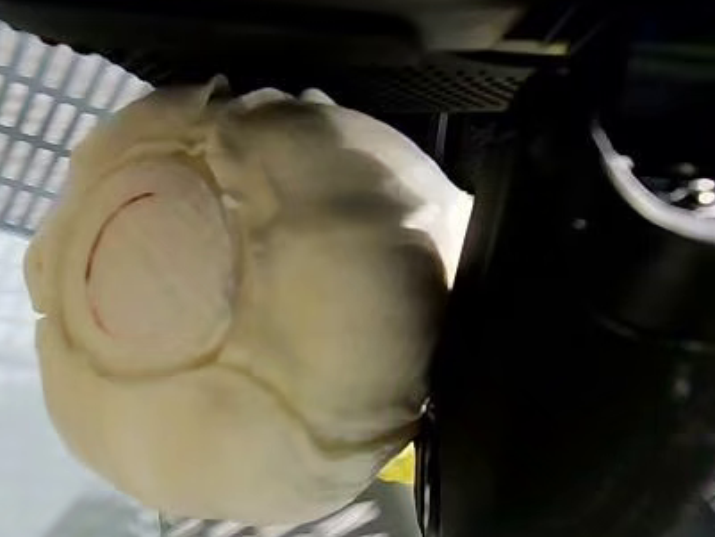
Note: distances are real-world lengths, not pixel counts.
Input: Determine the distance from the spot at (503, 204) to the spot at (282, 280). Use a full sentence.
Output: The actual distance between the spot at (503, 204) and the spot at (282, 280) is close to 0.033 m.
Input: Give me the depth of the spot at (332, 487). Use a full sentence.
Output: The z-distance from the camera to the spot at (332, 487) is 0.083 m.
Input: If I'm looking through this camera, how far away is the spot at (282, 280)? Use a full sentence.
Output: Measured from the camera, the spot at (282, 280) is 0.077 m away.
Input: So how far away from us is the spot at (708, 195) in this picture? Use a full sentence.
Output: The distance between the lens and the spot at (708, 195) is 0.050 m.
